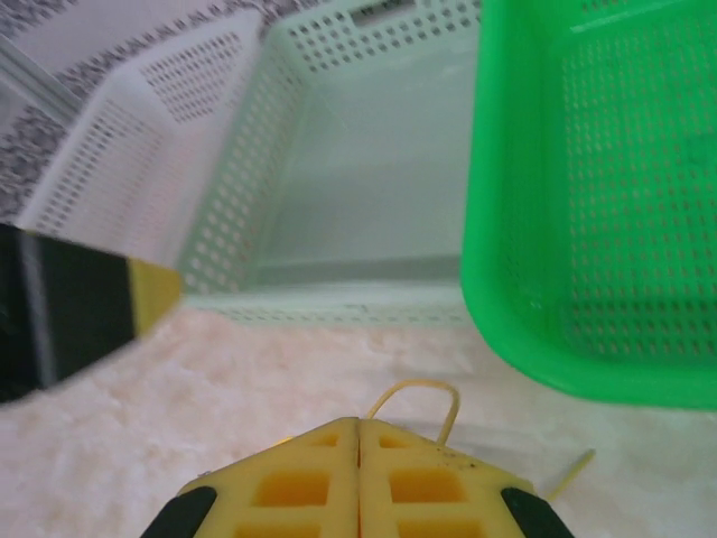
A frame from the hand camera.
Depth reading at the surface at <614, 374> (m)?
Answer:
Close to 0.175 meters.
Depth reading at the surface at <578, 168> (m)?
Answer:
Roughly 0.324 meters.
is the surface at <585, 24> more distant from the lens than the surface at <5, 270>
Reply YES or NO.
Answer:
YES.
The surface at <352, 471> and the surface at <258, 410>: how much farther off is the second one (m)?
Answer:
That's about 0.286 meters.
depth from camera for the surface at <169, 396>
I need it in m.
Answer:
It's 0.404 meters away.
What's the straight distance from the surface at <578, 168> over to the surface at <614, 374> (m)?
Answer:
Estimated: 0.199 meters.
